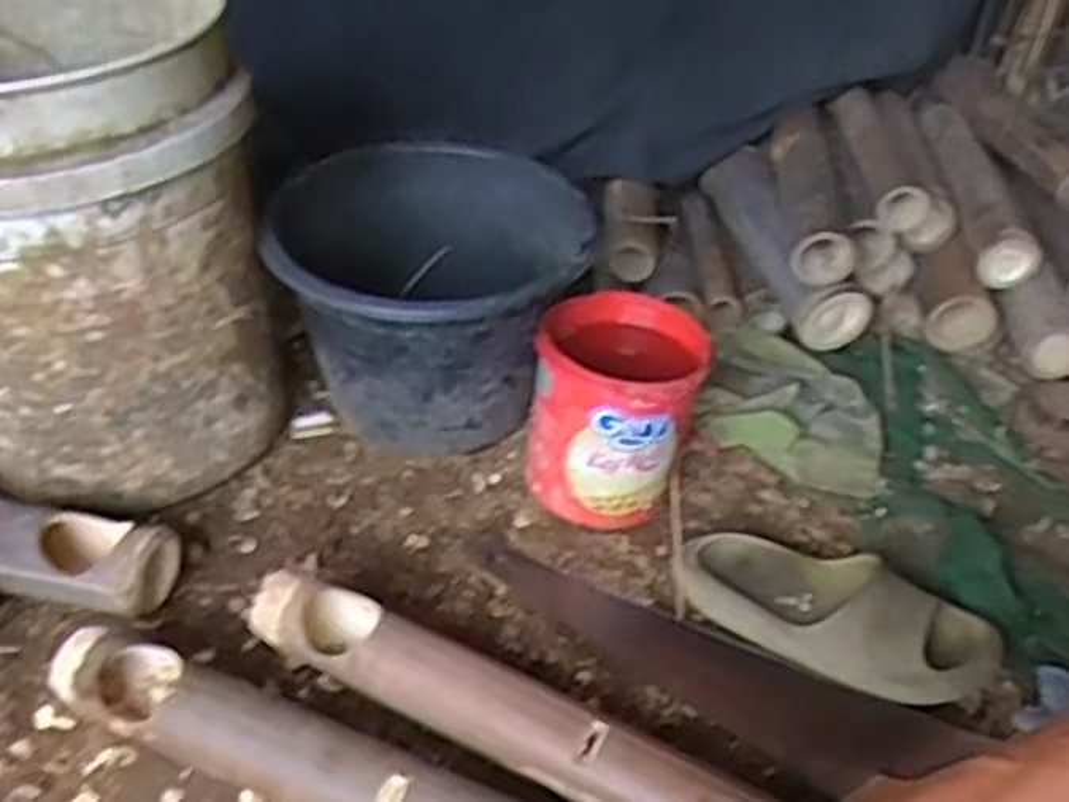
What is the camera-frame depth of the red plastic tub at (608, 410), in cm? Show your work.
Edge pixels: (618, 290), (618, 529)
Actual size parallel to the image plane ≈ 20.9 cm
Size in pixels = 529 - 290 = 239 px
Focal length ≈ 1060 px
Depth = focal length * actual size / size in pixels = 1060 * 20.9 / 239 = 92.7 cm
